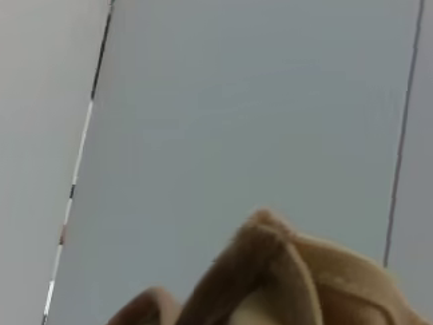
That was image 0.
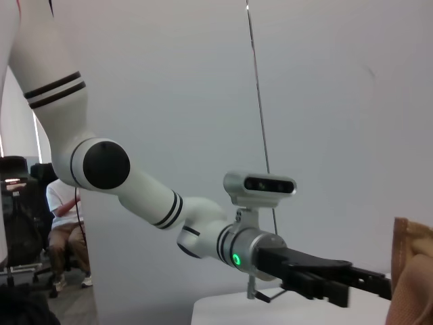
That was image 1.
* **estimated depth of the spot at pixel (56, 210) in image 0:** 878mm
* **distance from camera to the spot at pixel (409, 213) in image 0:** 588mm
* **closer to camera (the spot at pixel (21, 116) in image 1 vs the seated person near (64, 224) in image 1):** the seated person near (64, 224) in image 1
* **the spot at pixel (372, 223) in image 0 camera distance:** 606mm
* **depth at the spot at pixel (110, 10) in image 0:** 946mm
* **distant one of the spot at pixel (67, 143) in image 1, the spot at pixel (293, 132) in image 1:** the spot at pixel (293, 132) in image 1
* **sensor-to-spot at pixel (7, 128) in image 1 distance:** 3337mm
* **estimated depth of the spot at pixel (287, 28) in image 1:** 843mm
